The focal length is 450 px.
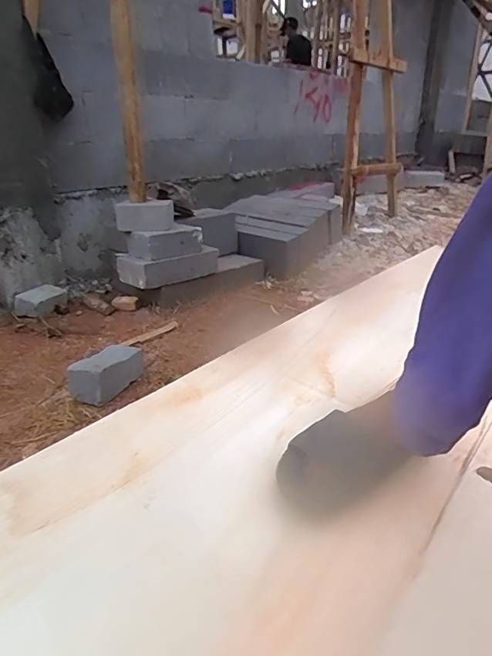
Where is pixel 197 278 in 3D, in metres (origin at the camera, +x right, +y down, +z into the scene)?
(-0.217, -0.221, 2.003)

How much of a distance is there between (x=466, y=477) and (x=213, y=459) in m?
0.354

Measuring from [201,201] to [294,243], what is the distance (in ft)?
2.330

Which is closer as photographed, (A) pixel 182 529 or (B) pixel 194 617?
(B) pixel 194 617

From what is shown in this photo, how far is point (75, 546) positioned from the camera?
511 mm

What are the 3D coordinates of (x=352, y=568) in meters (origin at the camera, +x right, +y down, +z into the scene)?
(0.116, 0.262, 0.492)

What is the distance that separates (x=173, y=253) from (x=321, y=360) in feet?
3.422

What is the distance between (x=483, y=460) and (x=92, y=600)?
542 mm

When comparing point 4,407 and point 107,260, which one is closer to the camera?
point 4,407

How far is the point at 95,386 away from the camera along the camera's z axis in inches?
45.22

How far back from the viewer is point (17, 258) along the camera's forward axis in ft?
6.377

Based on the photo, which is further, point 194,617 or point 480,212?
point 194,617

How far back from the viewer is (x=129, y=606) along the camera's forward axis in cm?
45.0

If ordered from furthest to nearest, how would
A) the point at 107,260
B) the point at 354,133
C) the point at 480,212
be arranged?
the point at 354,133
the point at 107,260
the point at 480,212

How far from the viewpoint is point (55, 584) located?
0.469 metres

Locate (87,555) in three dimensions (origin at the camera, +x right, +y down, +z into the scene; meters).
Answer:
(-0.176, 0.252, 0.501)

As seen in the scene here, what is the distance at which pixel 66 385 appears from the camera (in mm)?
1285

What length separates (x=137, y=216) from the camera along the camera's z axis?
1.789 meters

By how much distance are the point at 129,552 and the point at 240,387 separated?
376 mm

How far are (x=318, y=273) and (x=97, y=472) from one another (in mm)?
1847

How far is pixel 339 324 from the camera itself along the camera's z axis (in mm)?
1090

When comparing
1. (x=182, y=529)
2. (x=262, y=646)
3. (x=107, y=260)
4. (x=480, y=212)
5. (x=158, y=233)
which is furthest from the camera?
(x=107, y=260)

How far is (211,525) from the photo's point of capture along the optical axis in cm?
53.8
